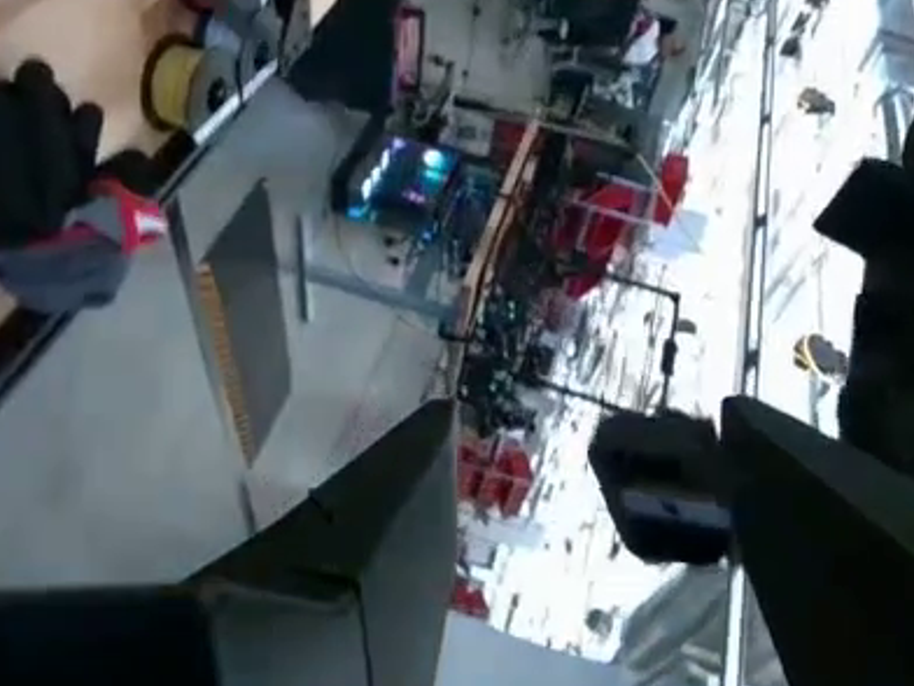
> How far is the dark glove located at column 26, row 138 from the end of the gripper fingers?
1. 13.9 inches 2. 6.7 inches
1
